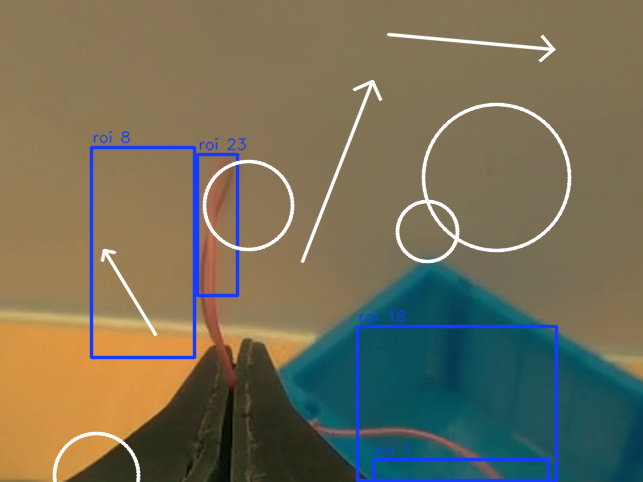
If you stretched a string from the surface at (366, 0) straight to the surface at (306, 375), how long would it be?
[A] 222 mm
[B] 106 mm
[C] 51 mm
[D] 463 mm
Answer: A
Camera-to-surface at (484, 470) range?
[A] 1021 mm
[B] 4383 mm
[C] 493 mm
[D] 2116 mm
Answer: C
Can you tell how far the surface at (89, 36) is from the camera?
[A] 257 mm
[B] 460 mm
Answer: B
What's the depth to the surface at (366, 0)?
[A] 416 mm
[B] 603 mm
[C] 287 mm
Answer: A
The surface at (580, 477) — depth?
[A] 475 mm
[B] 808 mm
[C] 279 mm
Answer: A
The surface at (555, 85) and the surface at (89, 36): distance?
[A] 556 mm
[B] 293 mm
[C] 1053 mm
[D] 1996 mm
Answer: B
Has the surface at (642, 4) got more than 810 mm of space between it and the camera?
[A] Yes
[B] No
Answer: B
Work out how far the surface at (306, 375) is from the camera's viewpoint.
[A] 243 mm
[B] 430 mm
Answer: B
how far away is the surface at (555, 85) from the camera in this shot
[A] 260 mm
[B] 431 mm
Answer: B
